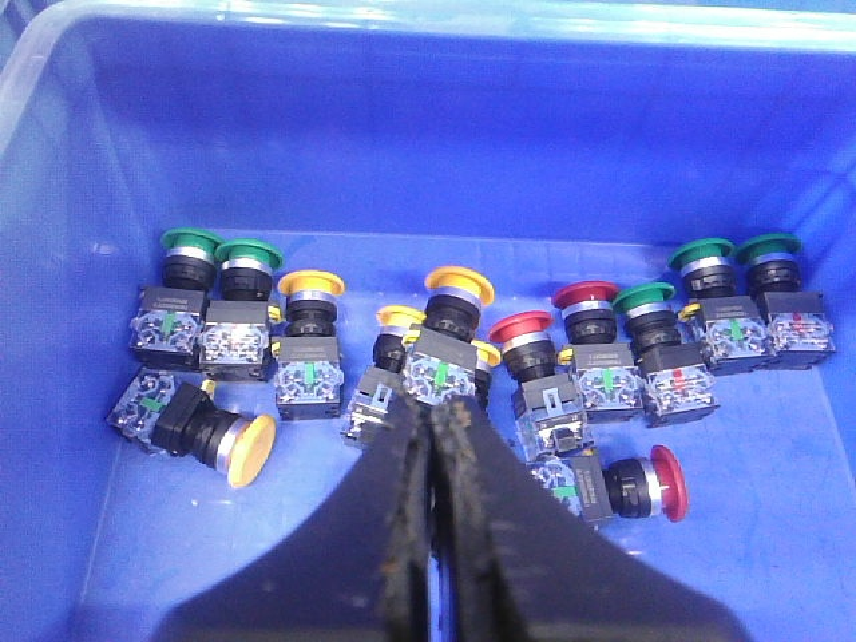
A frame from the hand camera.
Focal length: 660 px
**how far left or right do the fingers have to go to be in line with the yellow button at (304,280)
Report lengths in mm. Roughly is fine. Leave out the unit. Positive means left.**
+66

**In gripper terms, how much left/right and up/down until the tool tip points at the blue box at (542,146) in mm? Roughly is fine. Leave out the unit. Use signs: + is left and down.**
-65, -22

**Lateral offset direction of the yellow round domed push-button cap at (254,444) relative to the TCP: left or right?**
left

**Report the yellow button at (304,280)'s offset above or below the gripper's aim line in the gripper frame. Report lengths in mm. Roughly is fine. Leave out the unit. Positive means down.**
+51

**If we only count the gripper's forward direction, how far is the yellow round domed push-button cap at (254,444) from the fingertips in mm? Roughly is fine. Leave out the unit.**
185

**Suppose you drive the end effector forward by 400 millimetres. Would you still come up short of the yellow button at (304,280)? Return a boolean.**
False

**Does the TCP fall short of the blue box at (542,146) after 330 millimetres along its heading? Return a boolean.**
False

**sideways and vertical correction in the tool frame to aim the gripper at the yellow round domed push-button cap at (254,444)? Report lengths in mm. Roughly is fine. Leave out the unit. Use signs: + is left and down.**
+84, +114

